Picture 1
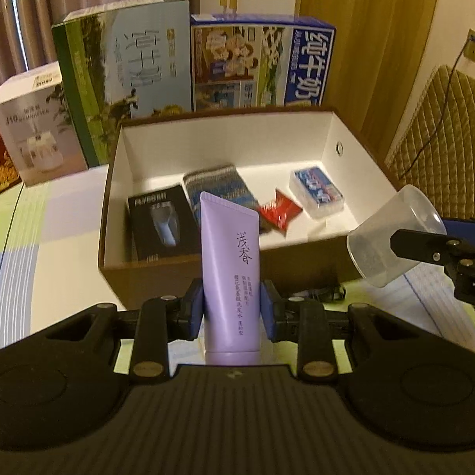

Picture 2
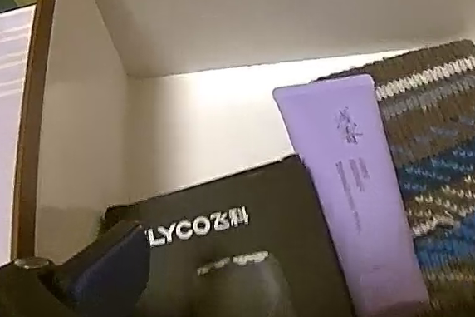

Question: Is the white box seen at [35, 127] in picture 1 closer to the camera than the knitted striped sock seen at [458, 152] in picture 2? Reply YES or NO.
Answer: NO.

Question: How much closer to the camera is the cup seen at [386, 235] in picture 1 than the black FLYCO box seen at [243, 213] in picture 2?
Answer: 0.039 metres.

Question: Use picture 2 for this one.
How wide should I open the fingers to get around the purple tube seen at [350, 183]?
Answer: Approximately 0.032 metres.

